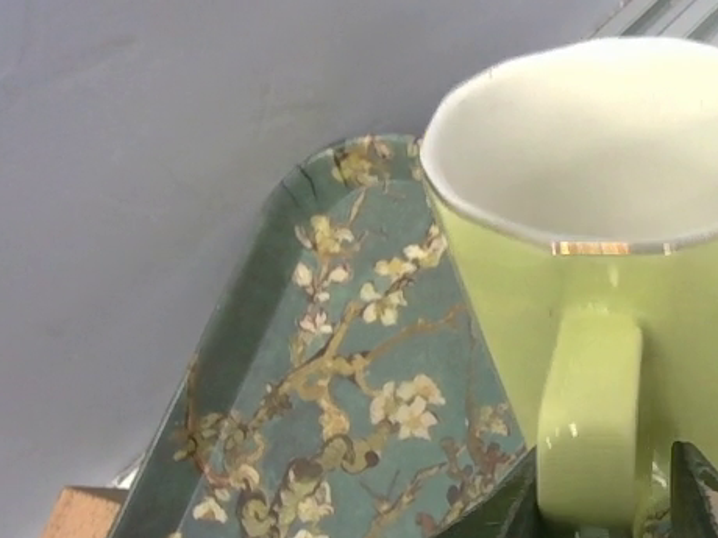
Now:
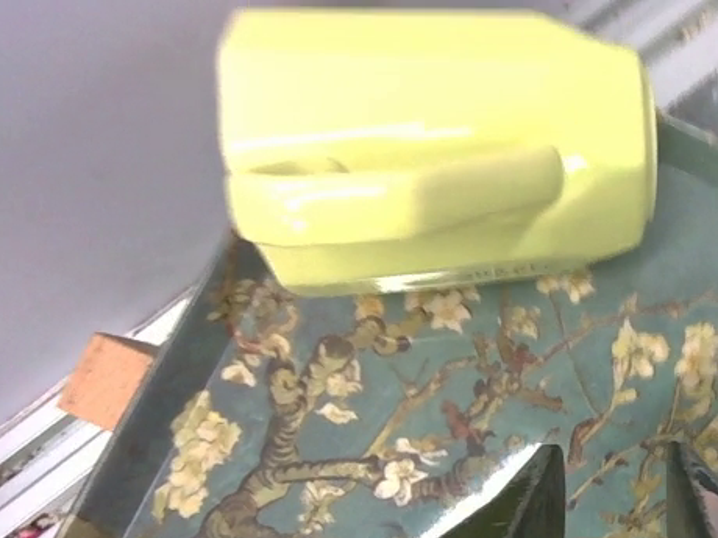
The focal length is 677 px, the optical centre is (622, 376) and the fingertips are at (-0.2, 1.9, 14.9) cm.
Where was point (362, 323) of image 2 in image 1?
[330, 443]
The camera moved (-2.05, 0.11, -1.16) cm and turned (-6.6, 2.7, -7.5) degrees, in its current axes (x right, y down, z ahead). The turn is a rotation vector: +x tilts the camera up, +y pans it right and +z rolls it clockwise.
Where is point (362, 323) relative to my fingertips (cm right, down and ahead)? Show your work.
Match in image 1: (330, 443)
Lens distortion: small
With the camera's turn undone = (330, 443) rotated by (6.6, -2.7, 7.5) degrees = (291, 324)
Parallax in x = 291 − 362 = -71 px
Pixels from centre = 291 − 622 = -331 px
Depth = (focal length × move right − pixels from centre × move ahead) / parallax = (677 × (-2.05) − (-331) × (-1.16)) / (-71) = (-1387.85 − 383.96) / (-71) = -1771.81 / (-71) = 25.0 cm
Right of the camera = (x − centre x) × depth / focal length = (362 − 622) × 25.0 / 677 = -9.6 cm
Down from the camera = (y − centre y) × depth / focal length = (323 − 376) × 25.0 / 677 = -2.0 cm
Offset = (right, down, depth) − fingertips = (-9.6, -2.0, 25.0) − (-0.2, 1.9, 14.9) = (-9.4, -3.9, 10.1) cm
If I closed now, would that point be between the fingertips? no
